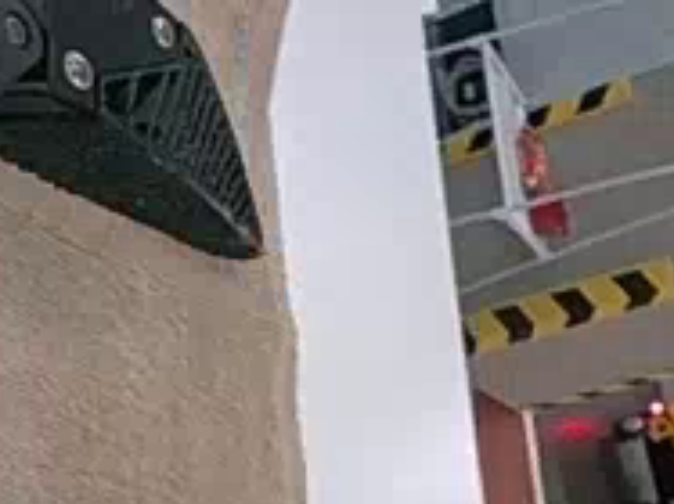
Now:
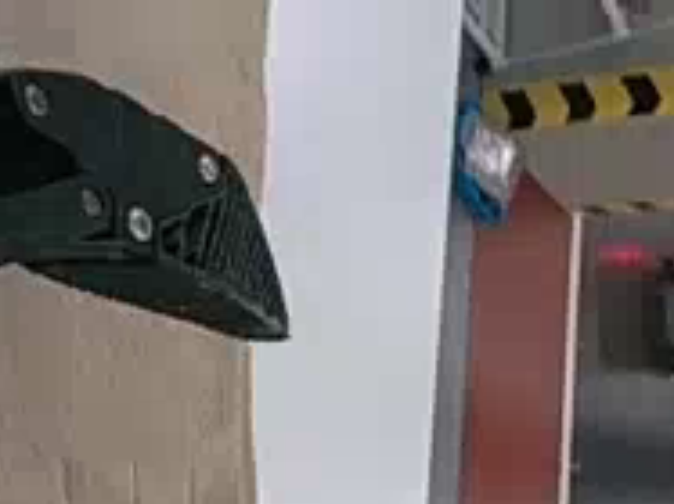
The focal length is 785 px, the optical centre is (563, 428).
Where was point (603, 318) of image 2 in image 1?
[569, 500]
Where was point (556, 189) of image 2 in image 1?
[504, 394]
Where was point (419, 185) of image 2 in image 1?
out of view
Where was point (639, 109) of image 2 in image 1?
[575, 320]
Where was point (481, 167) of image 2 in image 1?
hidden
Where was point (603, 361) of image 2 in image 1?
out of view
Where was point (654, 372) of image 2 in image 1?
out of view
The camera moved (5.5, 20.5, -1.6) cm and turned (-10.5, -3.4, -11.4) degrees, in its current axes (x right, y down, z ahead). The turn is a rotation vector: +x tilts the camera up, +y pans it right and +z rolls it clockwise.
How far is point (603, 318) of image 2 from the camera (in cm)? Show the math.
Same point in image 1: (569, 500)
Lens distortion: small
Corrected for the turn = (569, 500) rotated by (10.5, 3.4, 11.4) degrees = (615, 361)
Disparity in y = 361 − 318 = 43 px
Pixels from centre = 361 − 428 = -67 px
Depth = (focal length × move down − pixels from centre × move ahead) ÷ disparity = (785 × 20.5 − (-67) × (-1.6)) ÷ 43 = (16092.5 − 107.2) ÷ 43 = 15985.3 ÷ 43 = 371.8 cm
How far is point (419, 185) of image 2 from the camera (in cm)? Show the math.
Same point in image 1: out of view, so can't triangulate
Estimated depth ≈ 51.4 cm
